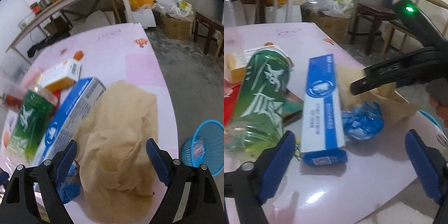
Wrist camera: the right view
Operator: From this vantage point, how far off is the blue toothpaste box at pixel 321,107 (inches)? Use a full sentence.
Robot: In this image, the depth of the blue toothpaste box at pixel 321,107 is roughly 8.0 inches.
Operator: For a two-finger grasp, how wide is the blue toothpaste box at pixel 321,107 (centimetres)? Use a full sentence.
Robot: The estimated width of the blue toothpaste box at pixel 321,107 is 4.6 centimetres.
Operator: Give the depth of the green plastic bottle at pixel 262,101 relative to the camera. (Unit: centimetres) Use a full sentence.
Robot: Relative to the camera, the green plastic bottle at pixel 262,101 sits at a depth of 15.6 centimetres.
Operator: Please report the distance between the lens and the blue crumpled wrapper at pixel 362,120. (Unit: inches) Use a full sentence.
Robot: The range from the camera to the blue crumpled wrapper at pixel 362,120 is 7.9 inches.
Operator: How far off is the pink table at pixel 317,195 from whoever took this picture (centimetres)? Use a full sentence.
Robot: From where the picture was taken, the pink table at pixel 317,195 is about 15.1 centimetres away.
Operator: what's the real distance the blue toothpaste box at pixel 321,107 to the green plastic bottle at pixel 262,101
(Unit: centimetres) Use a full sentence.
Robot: Measured in 3D, the distance from the blue toothpaste box at pixel 321,107 to the green plastic bottle at pixel 262,101 is 7.3 centimetres.
